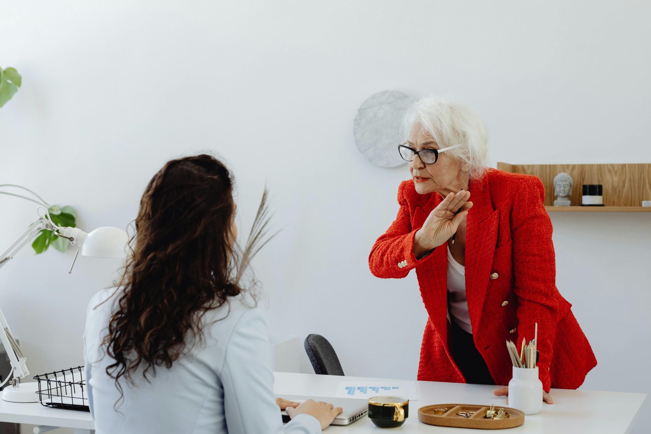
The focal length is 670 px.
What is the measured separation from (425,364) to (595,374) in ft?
4.29

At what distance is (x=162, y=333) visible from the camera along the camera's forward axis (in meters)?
1.11

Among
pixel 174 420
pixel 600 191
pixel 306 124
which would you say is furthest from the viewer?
pixel 306 124

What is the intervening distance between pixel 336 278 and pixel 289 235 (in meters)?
0.34

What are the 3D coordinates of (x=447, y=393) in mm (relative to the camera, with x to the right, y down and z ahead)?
(337, 488, 1857)

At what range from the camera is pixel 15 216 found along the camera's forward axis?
4108 millimetres

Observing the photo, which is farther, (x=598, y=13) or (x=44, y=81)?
(x=44, y=81)

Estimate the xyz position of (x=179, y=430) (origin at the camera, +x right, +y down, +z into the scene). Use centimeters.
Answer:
(-25, 36, 113)

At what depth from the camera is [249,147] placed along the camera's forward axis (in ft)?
11.8

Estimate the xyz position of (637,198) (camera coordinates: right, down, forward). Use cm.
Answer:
(135, -8, 289)

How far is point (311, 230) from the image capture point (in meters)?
3.50

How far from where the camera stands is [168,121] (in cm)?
377

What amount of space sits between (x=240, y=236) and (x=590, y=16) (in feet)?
6.58

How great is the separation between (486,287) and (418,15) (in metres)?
1.83

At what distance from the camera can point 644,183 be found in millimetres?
2878

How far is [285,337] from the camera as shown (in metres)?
3.49

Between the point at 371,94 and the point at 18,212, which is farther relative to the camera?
the point at 18,212

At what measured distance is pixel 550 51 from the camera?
121 inches

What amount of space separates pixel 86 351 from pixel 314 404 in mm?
544

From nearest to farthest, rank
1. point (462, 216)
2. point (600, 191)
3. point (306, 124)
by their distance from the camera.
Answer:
point (462, 216) < point (600, 191) < point (306, 124)

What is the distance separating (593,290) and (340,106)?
4.93 ft

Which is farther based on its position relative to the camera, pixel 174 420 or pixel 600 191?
pixel 600 191

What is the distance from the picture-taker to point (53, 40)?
4019 mm
